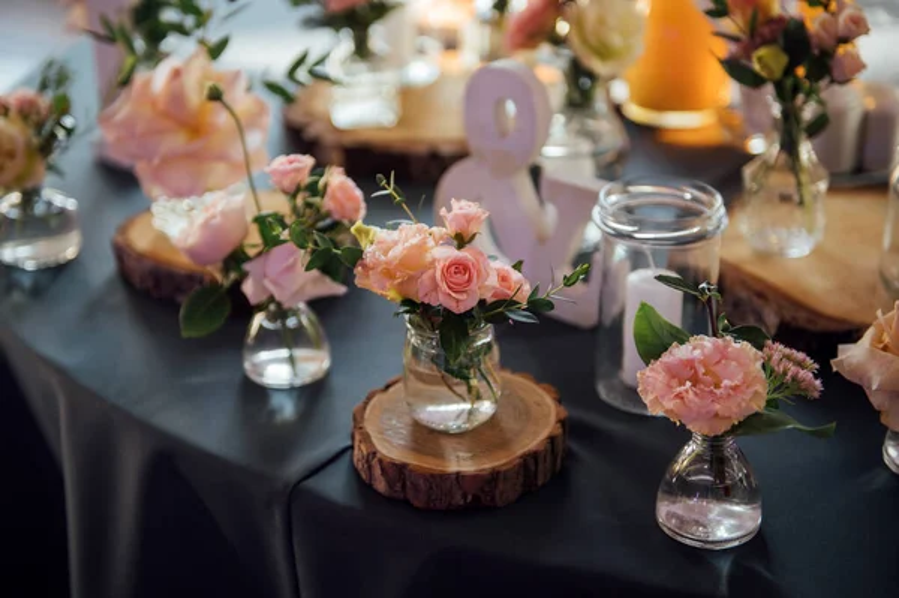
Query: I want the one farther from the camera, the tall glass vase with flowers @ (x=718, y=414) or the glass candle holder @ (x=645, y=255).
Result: glass candle holder
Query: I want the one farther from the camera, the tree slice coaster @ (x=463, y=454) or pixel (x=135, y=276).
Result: pixel (x=135, y=276)
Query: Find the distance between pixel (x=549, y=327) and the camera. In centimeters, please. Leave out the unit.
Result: 146.7
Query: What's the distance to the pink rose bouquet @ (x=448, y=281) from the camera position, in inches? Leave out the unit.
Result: 45.3
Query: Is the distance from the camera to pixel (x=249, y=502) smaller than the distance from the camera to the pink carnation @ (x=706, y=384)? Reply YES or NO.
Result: NO
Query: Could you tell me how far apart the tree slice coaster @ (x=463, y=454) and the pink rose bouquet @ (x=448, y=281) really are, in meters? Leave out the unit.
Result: 0.141
